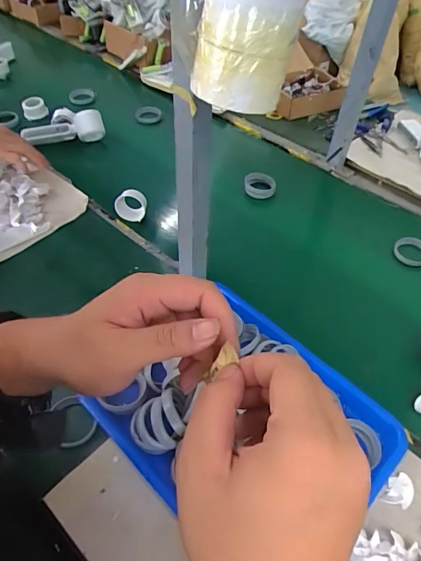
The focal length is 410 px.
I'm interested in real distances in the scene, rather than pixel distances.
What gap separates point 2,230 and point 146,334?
1.983 ft

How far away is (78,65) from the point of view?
1492 mm

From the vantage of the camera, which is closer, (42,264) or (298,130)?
(42,264)

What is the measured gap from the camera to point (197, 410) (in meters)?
0.22

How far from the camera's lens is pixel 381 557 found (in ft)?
1.35

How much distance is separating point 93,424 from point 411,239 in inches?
23.79

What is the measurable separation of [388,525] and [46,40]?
184.9 centimetres

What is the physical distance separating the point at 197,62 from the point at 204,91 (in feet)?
0.08

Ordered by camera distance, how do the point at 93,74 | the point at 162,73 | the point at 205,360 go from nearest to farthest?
1. the point at 205,360
2. the point at 162,73
3. the point at 93,74

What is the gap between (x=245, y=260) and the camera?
78.8 cm

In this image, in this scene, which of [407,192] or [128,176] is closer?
[407,192]

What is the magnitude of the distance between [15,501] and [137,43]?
1.18 m

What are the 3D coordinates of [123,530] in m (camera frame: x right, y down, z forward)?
(-0.090, 0.260, 0.429)

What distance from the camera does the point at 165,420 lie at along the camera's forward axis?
46.0 cm

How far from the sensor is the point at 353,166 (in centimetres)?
88.3

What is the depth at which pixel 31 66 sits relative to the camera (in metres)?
1.70

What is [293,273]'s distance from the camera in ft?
2.48

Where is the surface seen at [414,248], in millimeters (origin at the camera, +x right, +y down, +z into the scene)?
(360, -56, 727)

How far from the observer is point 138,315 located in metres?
0.26

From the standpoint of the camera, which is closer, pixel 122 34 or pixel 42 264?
pixel 42 264

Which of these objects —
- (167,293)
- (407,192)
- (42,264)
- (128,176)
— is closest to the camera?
(167,293)

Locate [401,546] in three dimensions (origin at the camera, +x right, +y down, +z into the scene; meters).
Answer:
(0.194, 0.270, 0.418)

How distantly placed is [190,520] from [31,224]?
0.67 metres
